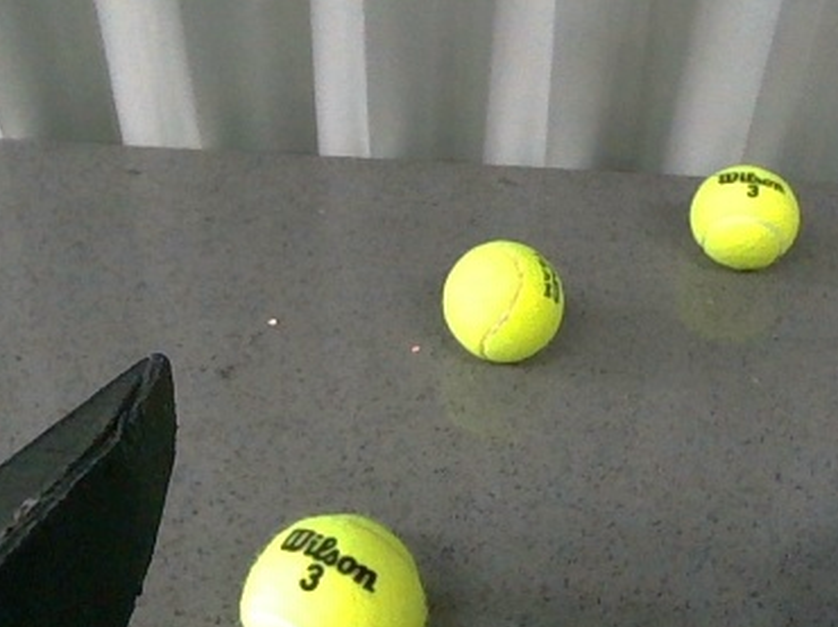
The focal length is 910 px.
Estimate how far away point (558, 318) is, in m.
0.497
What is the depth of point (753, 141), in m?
0.706
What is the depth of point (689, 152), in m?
0.716
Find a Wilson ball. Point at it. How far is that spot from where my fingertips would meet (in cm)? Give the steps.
Where the fingertips would meet: pixel (533, 395), depth ≈ 10.2 cm
Wilson ball: pixel (336, 612), depth ≈ 31.2 cm
Ahead = object depth - fingertip depth = 31.2 - 10.2 = 21.0 cm
Right of the fingertips ≈ -5.0 cm
Down from the fingertips ≈ 12.0 cm
Total distance = √(ahead² + right² + down²) = √(21.0² + (-5.0)² + 12.0²) = 24.7 cm
